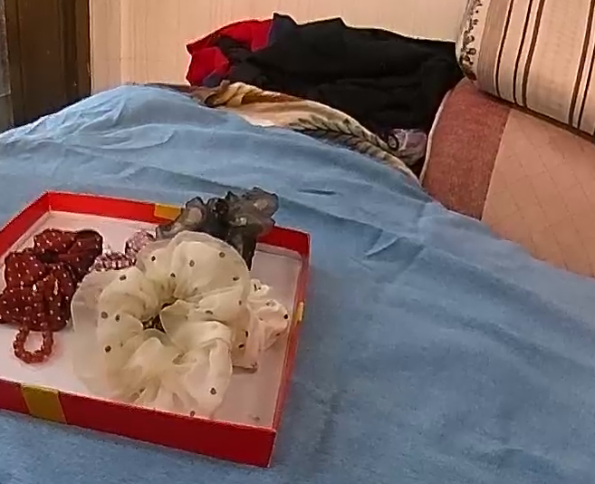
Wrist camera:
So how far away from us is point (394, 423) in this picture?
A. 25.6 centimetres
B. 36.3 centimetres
B

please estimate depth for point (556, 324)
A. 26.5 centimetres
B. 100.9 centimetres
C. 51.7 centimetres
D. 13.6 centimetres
C

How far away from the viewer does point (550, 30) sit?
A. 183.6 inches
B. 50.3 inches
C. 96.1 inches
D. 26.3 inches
D

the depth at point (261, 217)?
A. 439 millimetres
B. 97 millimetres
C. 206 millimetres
A

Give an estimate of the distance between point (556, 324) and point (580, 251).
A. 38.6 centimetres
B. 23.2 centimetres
B

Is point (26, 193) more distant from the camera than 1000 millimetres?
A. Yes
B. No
B

